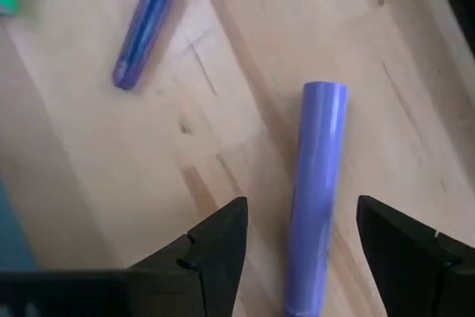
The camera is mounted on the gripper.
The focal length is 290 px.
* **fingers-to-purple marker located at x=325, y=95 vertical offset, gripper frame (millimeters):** up by 40
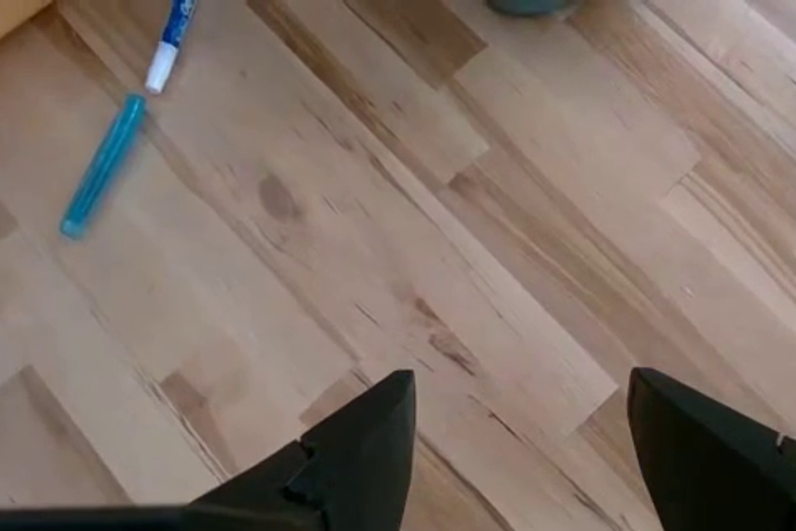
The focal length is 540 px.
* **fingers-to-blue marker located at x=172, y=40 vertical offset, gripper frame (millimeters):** up by 88
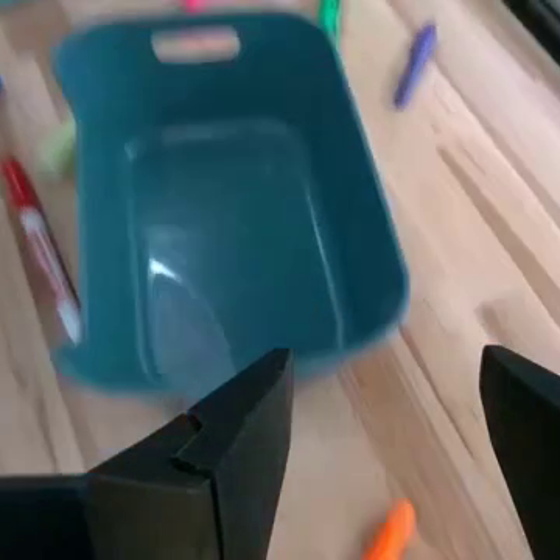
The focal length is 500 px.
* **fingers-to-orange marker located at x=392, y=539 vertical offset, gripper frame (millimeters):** down by 145
